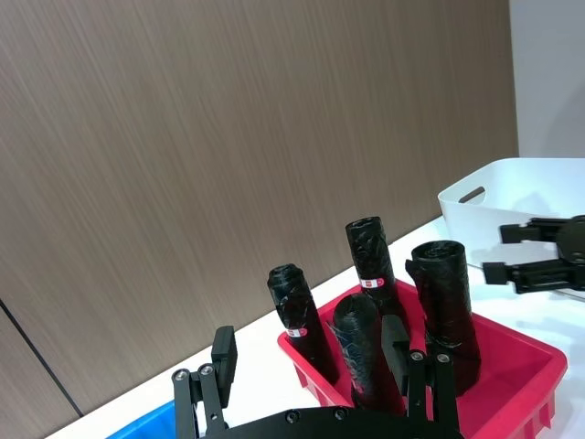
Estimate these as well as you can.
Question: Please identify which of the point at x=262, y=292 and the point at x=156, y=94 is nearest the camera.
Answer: the point at x=156, y=94

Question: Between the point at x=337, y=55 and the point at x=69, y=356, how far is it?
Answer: about 60.7cm

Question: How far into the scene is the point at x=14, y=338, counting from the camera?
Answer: about 46.1cm

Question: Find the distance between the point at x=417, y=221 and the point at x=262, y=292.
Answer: about 35.7cm

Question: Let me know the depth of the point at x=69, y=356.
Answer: about 49.4cm

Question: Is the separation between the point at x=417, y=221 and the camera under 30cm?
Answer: no

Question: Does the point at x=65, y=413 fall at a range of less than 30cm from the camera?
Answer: no

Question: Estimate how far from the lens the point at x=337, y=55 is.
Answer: about 59.4cm

